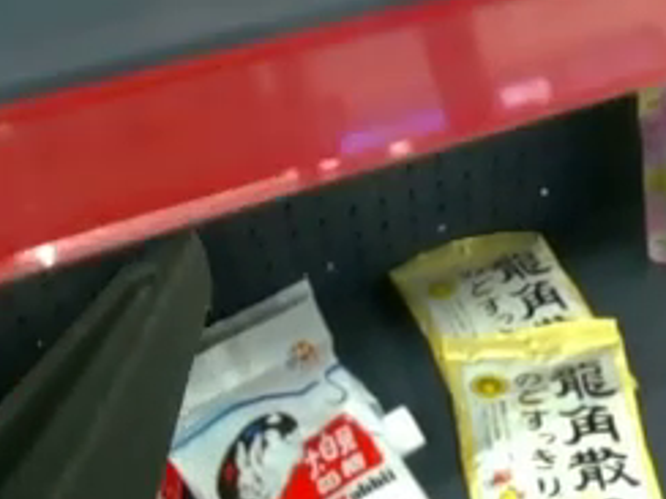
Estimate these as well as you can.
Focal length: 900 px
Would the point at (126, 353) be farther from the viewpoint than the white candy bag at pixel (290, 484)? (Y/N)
N.
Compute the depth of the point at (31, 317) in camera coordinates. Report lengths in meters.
I'd say 0.645 meters.
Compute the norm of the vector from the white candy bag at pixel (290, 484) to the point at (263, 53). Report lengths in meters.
Just about 0.371 meters.
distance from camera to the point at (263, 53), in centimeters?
Somewhere near 24.5 centimeters.
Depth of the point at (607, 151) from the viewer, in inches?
Looks like 28.6 inches.
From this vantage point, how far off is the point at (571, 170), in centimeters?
Its depth is about 72.8 centimeters.
